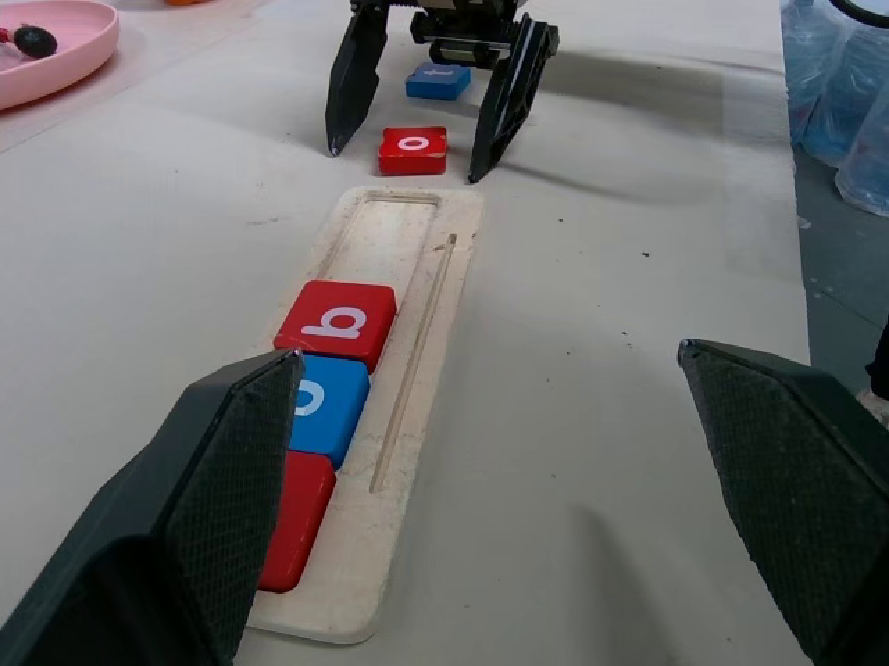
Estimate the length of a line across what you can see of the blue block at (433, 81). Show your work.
Actual size ≈ 3.6 cm
Edges: (406, 79), (468, 84)
Size in pixels = √((468 - 406)² + (84 - 79)²) = 62 px
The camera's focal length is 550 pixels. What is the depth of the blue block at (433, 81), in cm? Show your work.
Depth = focal length × actual size / size in pixels = 550 × 3.6 / 62 = 31.9 cm
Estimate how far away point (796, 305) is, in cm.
17.9
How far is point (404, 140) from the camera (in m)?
0.256
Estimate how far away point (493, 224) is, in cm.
22.0
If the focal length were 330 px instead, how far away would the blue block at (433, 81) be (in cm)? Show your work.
Depth = focal length × actual size / size in pixels = 330 × 3.6 / 62 = 19.2 cm
